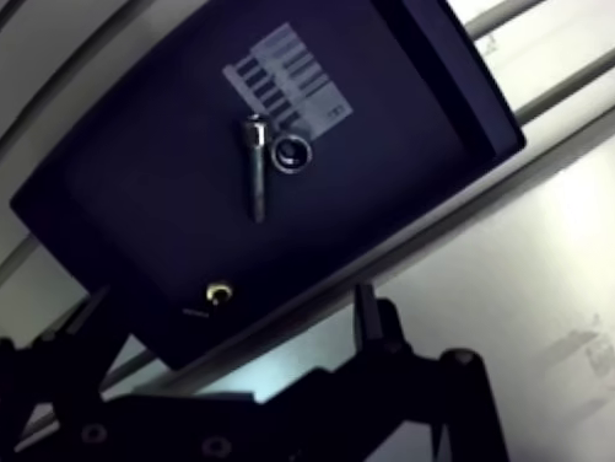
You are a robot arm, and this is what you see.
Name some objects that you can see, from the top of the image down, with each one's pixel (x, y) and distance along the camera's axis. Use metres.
silver metal bolt: [257, 130]; 0.195 m
silver metal ring: [290, 152]; 0.211 m
brass nut: [219, 294]; 0.241 m

